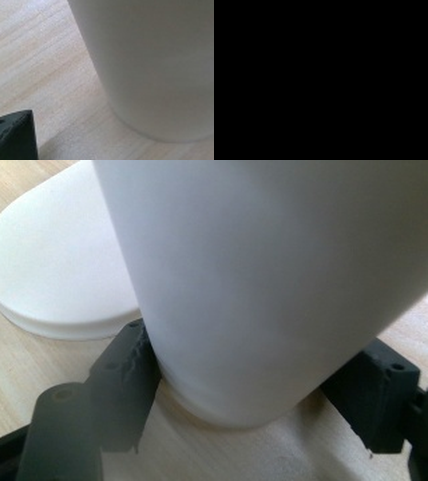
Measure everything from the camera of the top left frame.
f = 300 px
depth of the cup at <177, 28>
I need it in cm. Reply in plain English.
Estimated at 5.2cm.

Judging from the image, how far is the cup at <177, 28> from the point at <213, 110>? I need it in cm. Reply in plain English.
The distance is about 4.0cm.

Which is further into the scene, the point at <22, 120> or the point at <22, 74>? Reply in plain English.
The point at <22, 74> is the farther one.

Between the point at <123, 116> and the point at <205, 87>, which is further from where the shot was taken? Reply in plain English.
The point at <123, 116> is farther.

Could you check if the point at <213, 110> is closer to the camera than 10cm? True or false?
true

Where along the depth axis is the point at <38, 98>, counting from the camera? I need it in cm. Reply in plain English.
That's 12.0cm.

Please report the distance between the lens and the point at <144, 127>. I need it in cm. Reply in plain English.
It's roughly 10.1cm from the lens.

